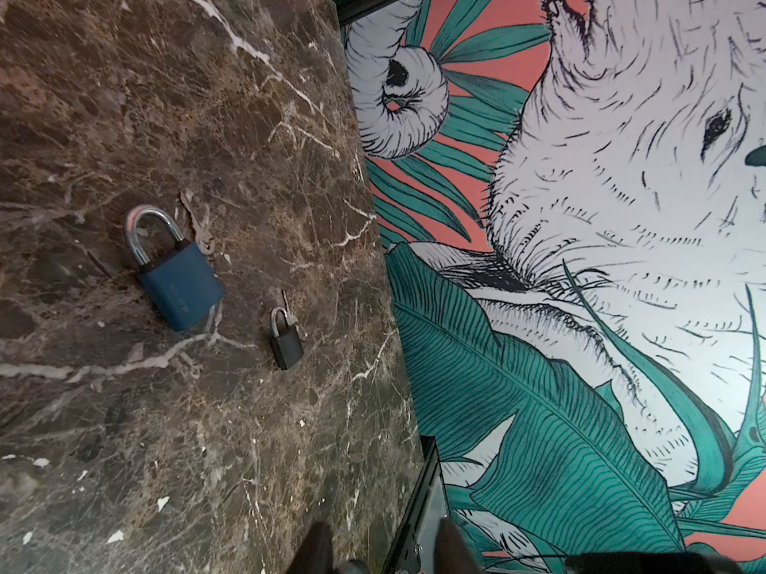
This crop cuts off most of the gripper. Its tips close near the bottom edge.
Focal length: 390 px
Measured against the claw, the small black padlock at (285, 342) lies left.
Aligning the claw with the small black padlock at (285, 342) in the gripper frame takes 3 inches to the left and 3 inches down.
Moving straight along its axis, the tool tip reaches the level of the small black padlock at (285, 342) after 9 inches.
